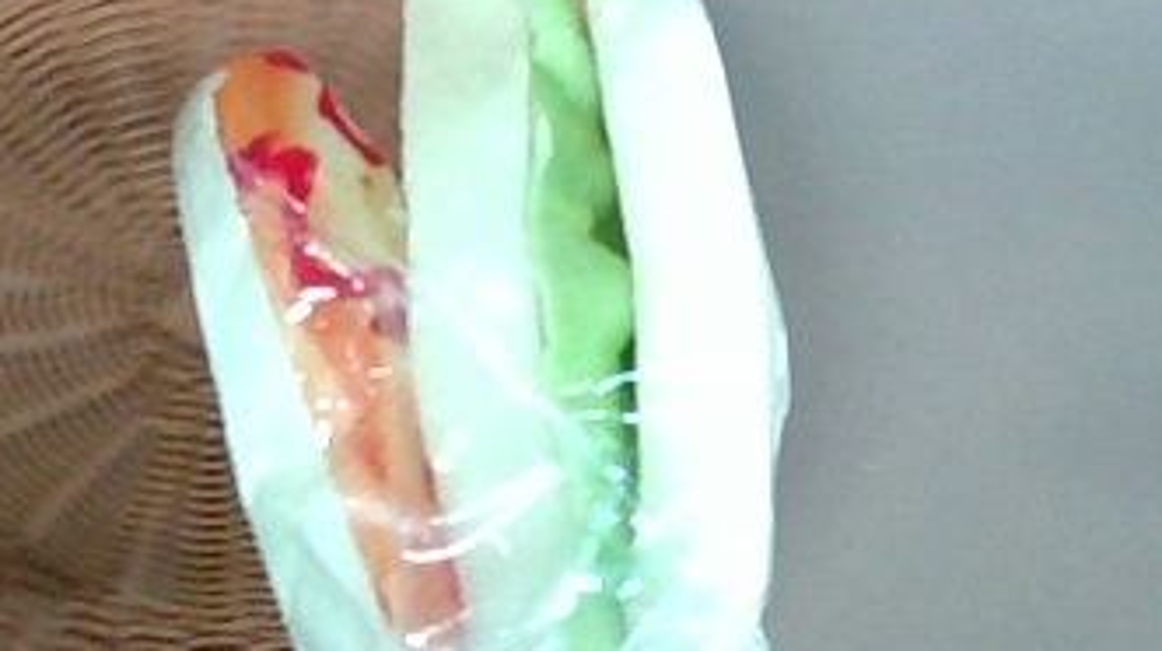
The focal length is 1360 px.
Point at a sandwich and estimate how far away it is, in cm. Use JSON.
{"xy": [502, 397], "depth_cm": 11.4}
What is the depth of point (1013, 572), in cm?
43.1
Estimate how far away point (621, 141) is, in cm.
12.9
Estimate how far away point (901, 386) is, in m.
0.417
